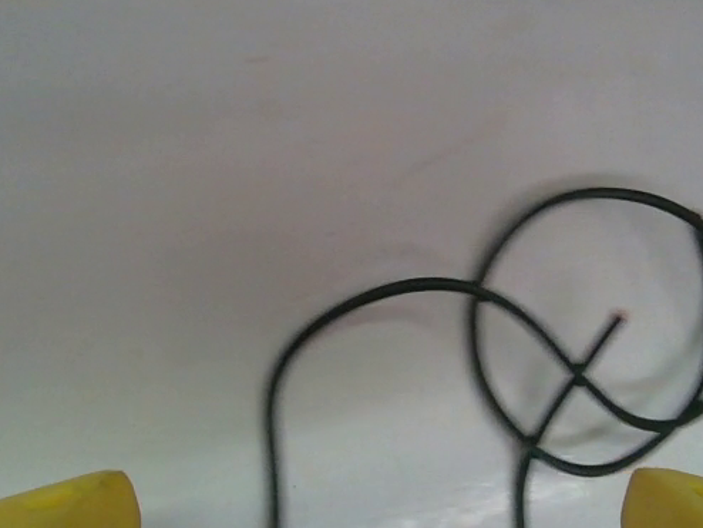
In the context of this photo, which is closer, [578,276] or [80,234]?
[80,234]

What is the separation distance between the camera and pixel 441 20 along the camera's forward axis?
0.146 metres

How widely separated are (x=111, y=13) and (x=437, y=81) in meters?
0.078

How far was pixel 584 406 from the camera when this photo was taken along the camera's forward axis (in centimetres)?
15.3

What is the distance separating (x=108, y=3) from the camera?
0.129 metres

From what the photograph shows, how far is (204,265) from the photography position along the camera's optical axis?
133 millimetres

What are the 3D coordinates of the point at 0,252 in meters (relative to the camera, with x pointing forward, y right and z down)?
(0.124, -0.076, -0.002)

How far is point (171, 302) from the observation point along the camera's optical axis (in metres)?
0.131

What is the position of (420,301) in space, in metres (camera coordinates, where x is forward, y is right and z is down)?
(0.144, 0.018, 0.010)

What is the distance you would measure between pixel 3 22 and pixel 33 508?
0.338 ft

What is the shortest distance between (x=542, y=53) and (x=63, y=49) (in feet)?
0.388

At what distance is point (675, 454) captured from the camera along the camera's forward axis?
159mm

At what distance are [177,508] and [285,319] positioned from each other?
5.1cm

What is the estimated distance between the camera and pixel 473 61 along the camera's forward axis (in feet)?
0.484

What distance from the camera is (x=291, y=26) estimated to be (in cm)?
13.8

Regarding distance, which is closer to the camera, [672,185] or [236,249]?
[236,249]
